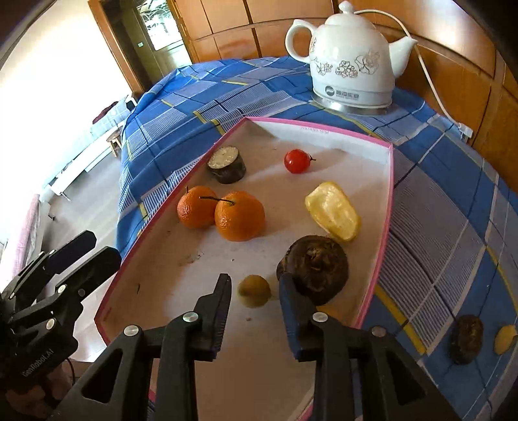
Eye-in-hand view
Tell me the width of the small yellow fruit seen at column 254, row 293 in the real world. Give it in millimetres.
The small yellow fruit seen at column 254, row 293: about 23 mm.

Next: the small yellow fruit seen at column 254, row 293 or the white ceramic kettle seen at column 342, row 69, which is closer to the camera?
The small yellow fruit is the nearer one.

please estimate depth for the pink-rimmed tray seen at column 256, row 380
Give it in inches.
Somewhere near 4.4 in.

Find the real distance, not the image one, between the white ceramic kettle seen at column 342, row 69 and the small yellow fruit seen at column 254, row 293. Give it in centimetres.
About 30.5 cm, straight-line.

